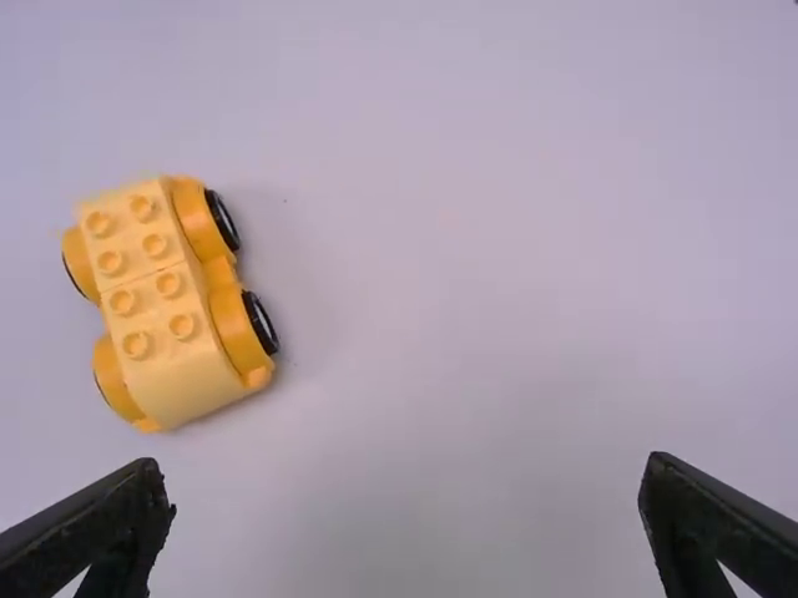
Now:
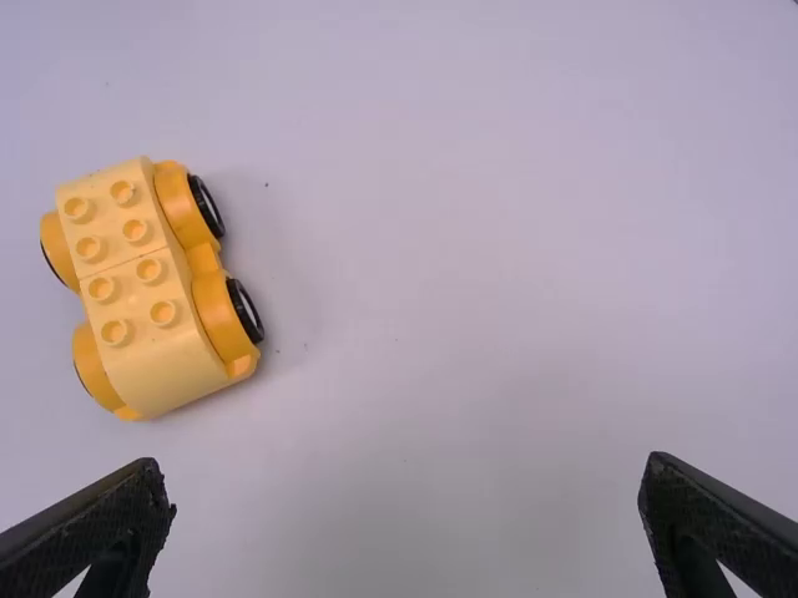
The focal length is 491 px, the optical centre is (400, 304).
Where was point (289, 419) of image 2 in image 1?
[305, 429]
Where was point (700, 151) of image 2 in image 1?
[713, 159]
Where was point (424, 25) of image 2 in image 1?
[435, 39]
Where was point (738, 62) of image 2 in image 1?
[751, 70]
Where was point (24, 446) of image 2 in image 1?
[46, 456]
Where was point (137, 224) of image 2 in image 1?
[156, 239]
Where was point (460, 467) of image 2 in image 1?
[475, 478]
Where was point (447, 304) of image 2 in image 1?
[460, 315]
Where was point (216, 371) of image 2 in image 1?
[232, 383]
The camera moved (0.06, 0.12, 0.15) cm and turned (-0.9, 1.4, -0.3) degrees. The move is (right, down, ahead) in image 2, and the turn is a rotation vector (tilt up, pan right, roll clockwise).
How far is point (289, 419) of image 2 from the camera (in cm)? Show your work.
Same point in image 1: (305, 429)
Lens distortion: small
With the camera's turn undone = (305, 429) rotated by (0.9, -1.4, 0.3) degrees = (292, 421)
Shift in x = 292 - 289 = 3 px, too small to triangulate
Estimated depth ≈ 18.7 cm
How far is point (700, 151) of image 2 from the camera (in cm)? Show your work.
Same point in image 1: (713, 159)
Lens distortion: small
With the camera's turn undone = (713, 159) rotated by (0.9, -1.4, 0.3) degrees = (699, 154)
Shift in y = 154 - 151 = 3 px, too small to triangulate
Estimated depth ≈ 22.7 cm
